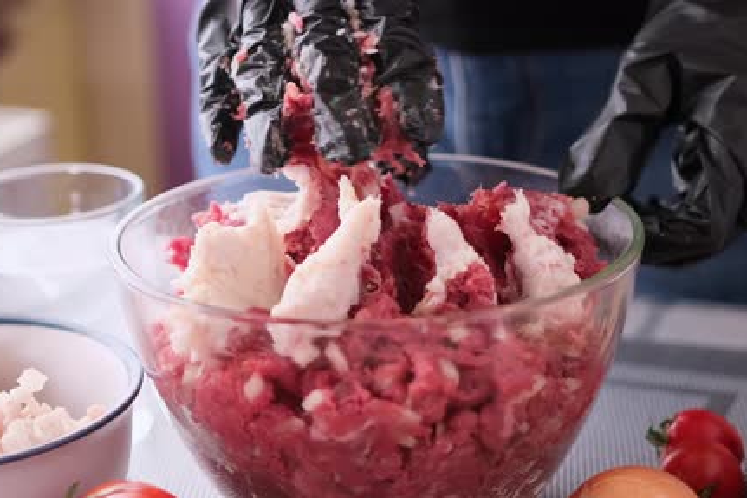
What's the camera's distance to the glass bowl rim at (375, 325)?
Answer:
73.9 centimetres
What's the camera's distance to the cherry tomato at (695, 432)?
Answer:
86.3 centimetres
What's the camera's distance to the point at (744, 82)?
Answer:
95.6 centimetres
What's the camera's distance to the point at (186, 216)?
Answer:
89.9 centimetres
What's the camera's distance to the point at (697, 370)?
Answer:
100.4 centimetres
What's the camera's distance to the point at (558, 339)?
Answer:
77.7 centimetres
